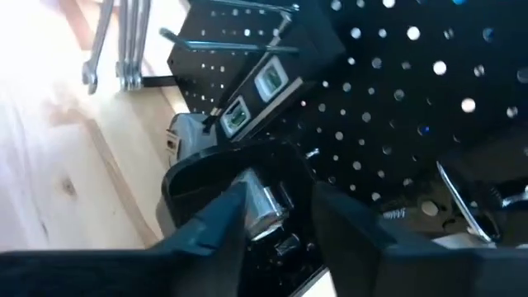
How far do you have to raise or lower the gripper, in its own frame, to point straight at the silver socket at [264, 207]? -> down 6.3 centimeters
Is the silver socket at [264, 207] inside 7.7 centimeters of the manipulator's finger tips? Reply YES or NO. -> NO
